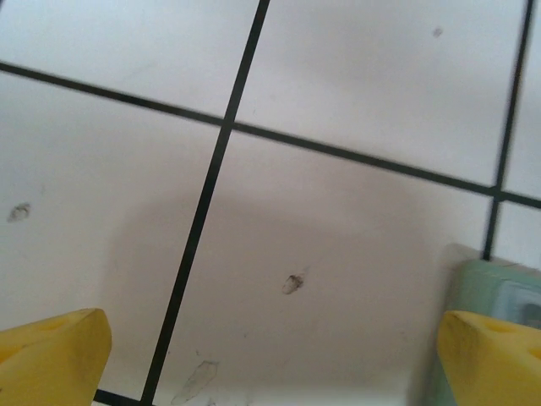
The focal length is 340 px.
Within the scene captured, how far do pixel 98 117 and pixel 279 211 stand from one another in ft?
0.246

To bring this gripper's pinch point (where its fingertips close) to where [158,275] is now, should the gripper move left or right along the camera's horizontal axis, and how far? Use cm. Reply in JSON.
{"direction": "left", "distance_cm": 3.9}

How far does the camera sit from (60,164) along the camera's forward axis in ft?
0.393

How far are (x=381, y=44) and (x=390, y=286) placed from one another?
0.294ft

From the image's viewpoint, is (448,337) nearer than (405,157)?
Yes

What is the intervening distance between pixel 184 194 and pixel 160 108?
34mm

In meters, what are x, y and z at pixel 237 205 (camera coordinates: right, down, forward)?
(-0.011, 0.000, 0.117)

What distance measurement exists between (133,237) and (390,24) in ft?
0.406

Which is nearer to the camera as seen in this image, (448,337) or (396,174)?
(448,337)

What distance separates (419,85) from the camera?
0.124 metres

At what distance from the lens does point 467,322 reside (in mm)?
82

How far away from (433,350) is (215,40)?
135 millimetres

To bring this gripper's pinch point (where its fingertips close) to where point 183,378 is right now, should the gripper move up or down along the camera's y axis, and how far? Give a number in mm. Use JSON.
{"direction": "down", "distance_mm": 23}

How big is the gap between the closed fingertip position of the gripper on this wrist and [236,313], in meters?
0.022

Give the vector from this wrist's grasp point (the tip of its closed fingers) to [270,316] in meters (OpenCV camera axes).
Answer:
(-0.001, 0.003, 0.018)

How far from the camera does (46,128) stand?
0.122 metres

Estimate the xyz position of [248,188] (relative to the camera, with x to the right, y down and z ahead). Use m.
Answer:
(-0.007, -0.006, 0.118)

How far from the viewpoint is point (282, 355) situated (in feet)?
0.362

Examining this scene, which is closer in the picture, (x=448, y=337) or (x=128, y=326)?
(x=448, y=337)

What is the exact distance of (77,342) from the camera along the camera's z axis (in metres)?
0.079

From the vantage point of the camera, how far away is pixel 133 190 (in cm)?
11.8

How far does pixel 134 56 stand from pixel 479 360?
0.145 m

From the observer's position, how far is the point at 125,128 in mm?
122

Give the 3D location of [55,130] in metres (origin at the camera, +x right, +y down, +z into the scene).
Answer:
(-0.078, -0.027, 0.122)

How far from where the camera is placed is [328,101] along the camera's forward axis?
12.3 cm
